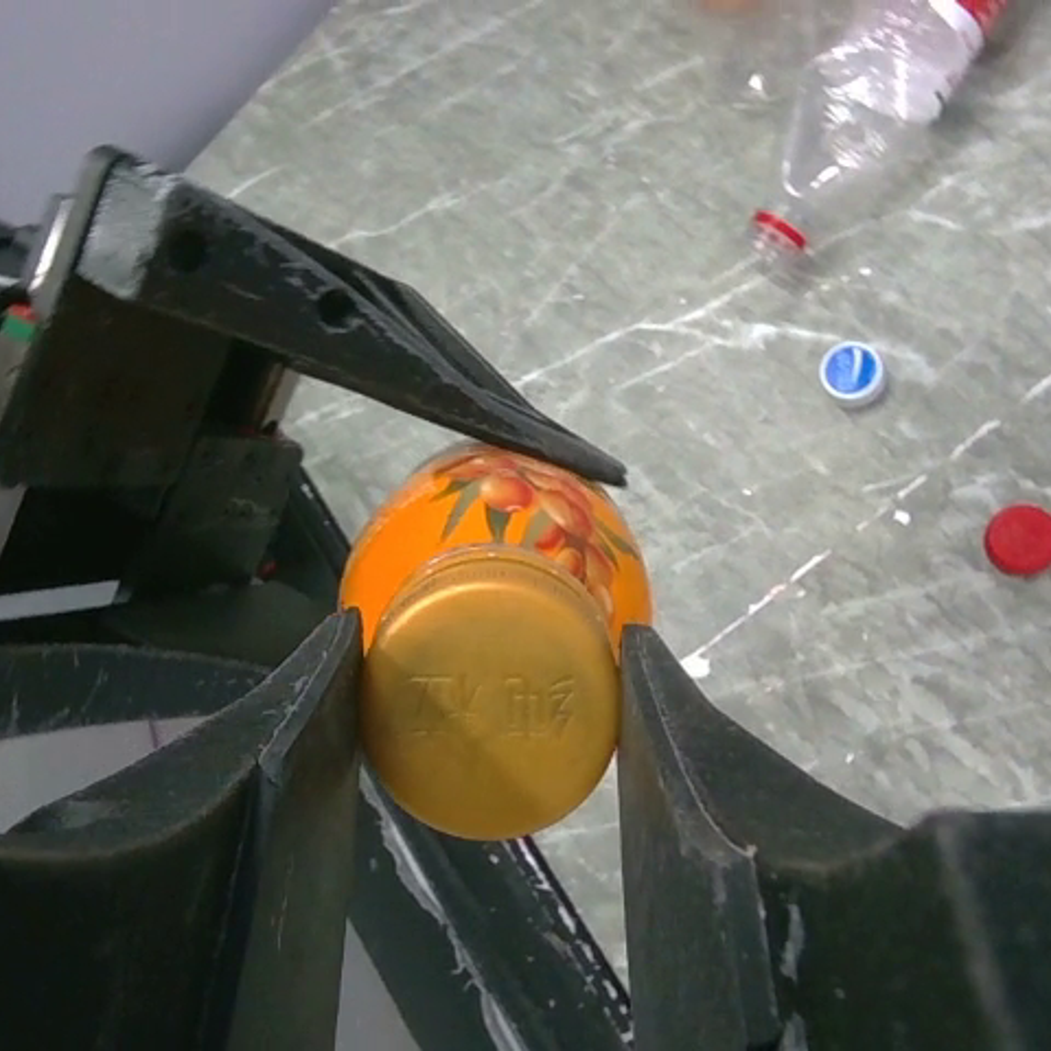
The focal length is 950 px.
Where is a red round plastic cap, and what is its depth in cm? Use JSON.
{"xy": [1023, 537], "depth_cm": 42.8}
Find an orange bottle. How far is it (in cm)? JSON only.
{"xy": [493, 579], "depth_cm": 13.5}
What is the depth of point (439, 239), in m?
0.592
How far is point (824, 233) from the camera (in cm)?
49.5
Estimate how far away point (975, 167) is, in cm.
46.9
